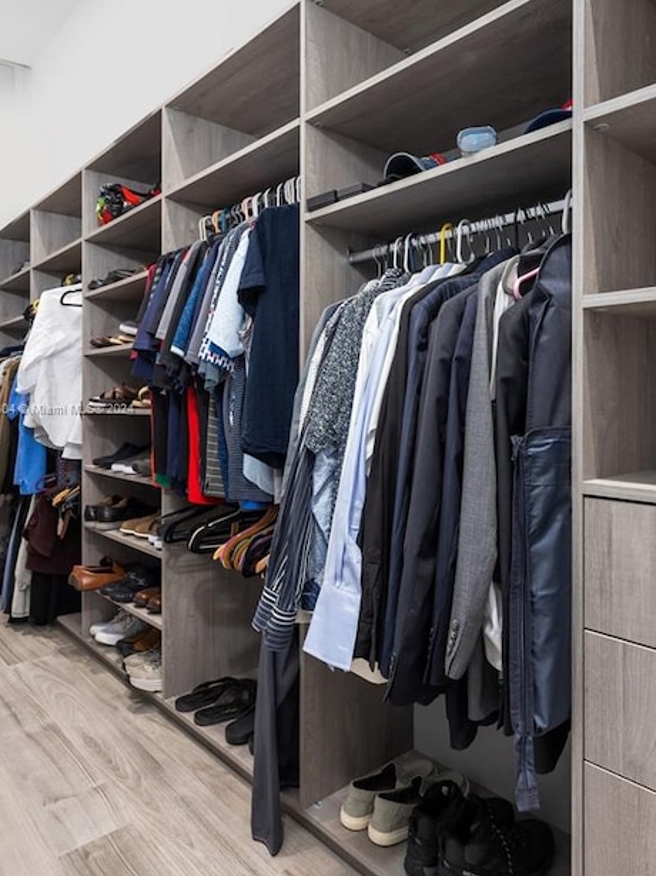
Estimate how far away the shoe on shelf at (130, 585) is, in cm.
271.1
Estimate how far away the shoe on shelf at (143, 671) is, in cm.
240.4
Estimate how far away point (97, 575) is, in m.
2.779
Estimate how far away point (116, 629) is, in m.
2.829
